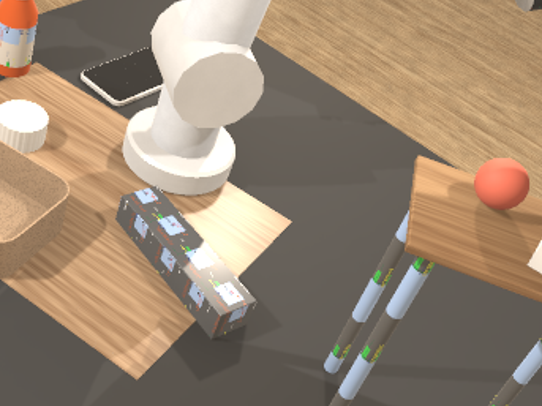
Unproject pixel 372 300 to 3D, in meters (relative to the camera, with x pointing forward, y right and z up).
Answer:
(0.817, 0.089, -0.088)

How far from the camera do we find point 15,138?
96.5 centimetres

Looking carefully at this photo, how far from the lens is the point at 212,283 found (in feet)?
2.857

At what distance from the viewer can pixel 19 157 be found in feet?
2.964

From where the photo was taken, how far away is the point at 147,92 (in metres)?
1.128

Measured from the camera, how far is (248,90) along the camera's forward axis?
0.942m

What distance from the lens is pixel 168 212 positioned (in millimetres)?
927

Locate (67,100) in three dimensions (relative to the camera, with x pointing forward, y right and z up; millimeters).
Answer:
(1076, -252, 127)

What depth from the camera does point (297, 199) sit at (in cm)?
106.8

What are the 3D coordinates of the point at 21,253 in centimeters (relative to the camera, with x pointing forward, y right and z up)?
(84.2, -24.1, -4.9)

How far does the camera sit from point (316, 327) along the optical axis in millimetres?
923

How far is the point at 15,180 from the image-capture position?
3.035ft
